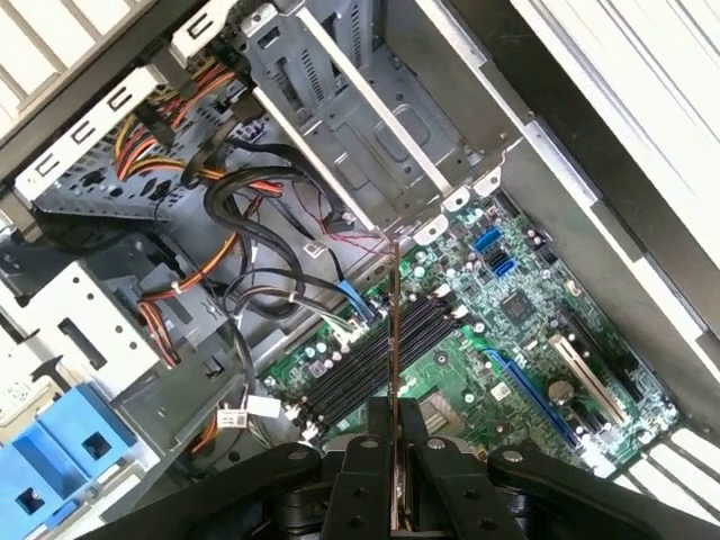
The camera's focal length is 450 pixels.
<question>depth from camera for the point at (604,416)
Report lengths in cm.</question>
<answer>35</answer>
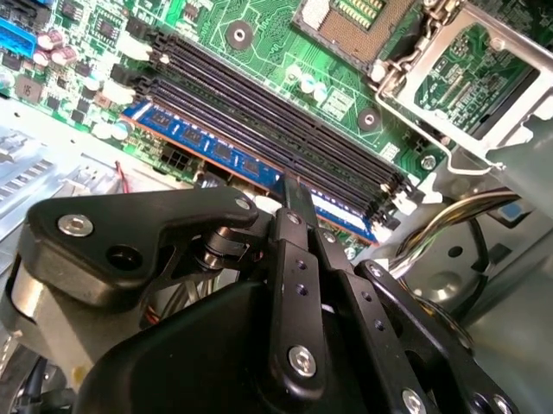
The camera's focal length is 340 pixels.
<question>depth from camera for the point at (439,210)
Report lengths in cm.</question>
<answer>21</answer>
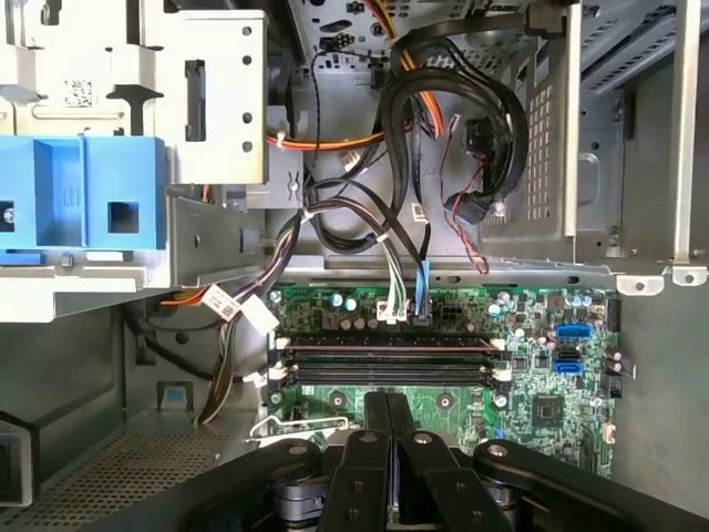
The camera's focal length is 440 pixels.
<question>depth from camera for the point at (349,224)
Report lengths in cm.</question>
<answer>31</answer>
